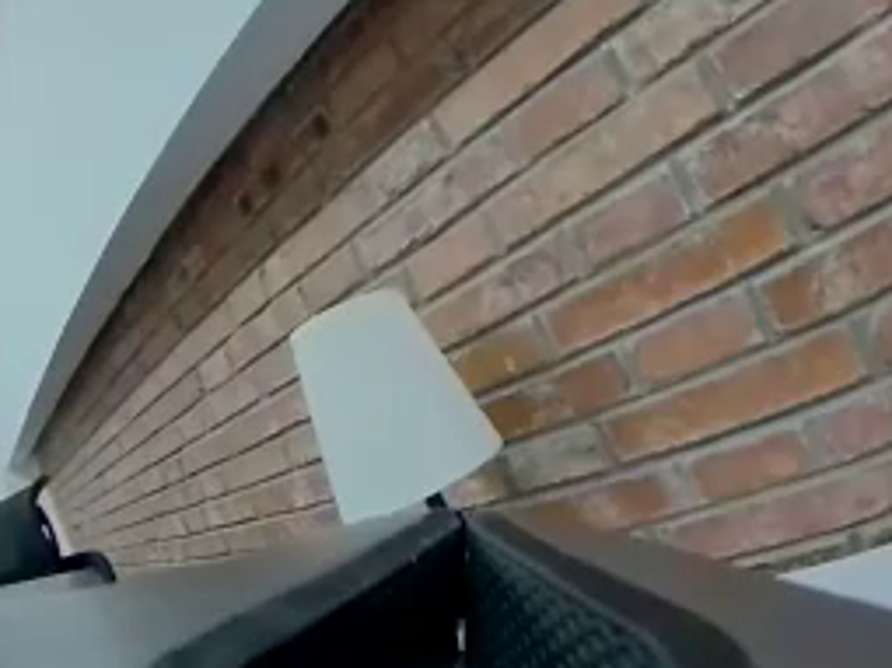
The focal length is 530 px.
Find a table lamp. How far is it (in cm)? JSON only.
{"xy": [397, 417], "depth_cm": 41.5}
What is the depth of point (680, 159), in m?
0.414
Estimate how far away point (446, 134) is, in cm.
54.0
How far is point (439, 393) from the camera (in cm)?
43.5
